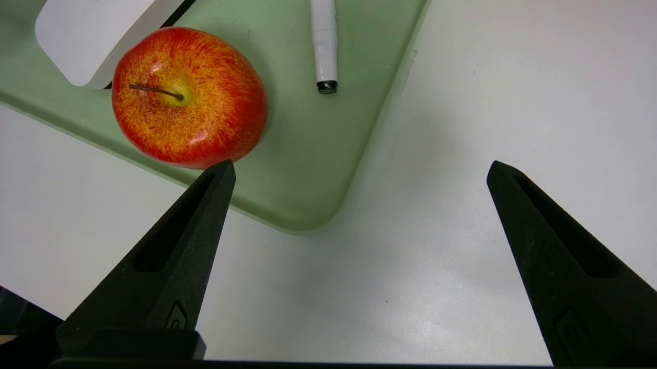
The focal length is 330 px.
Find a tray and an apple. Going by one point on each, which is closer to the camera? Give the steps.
Tray: at (297, 170), depth ≈ 22.6 cm
Apple: at (188, 90), depth ≈ 17.0 cm
Depths: 17.0 < 22.6
Closer: apple
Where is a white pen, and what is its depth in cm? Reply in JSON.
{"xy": [329, 55], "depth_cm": 20.7}
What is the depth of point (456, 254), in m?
0.211
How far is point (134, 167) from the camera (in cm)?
24.8
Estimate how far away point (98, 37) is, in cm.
21.6
